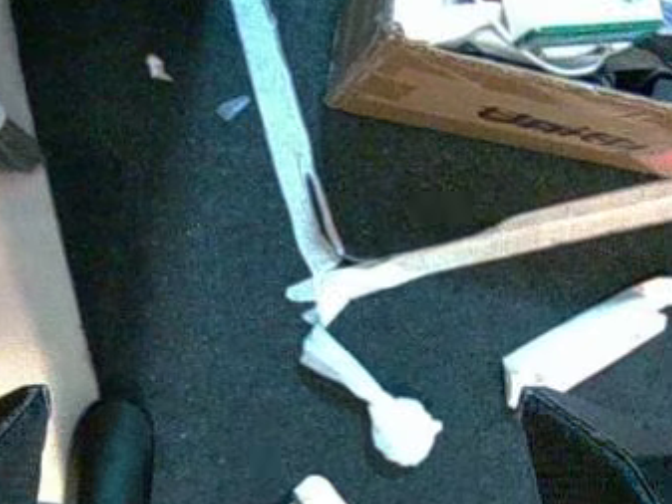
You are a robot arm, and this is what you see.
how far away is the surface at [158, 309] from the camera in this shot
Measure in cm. The surface at [158, 309] sits about 64.9 centimetres away.
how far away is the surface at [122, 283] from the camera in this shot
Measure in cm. The surface at [122, 283] sits about 64.5 centimetres away.
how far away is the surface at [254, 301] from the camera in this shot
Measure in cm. The surface at [254, 301] sits about 66.4 centimetres away.
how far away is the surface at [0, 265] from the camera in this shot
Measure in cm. The surface at [0, 265] sits about 62.9 centimetres away.
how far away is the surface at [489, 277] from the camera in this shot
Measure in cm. The surface at [489, 277] sits about 70.4 centimetres away.
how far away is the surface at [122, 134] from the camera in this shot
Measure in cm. The surface at [122, 134] sits about 64.7 centimetres away.
